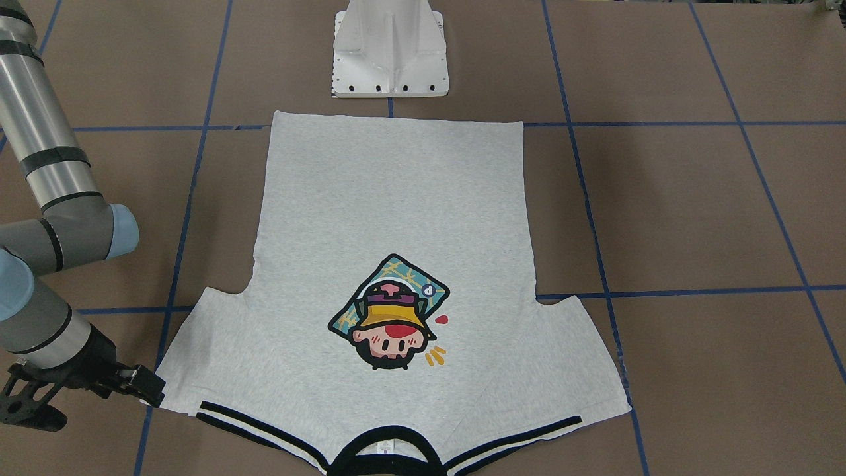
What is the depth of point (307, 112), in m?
1.007
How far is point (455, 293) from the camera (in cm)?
84.0
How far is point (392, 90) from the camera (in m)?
1.023
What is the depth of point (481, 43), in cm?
112.2
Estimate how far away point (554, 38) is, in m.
1.137
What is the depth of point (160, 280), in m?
0.836
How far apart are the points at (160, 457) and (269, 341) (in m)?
0.232
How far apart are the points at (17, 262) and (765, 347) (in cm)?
112.8
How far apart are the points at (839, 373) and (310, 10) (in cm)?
134.3
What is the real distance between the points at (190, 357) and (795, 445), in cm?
102.5
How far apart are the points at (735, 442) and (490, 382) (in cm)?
41.6
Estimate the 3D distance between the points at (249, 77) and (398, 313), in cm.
64.9
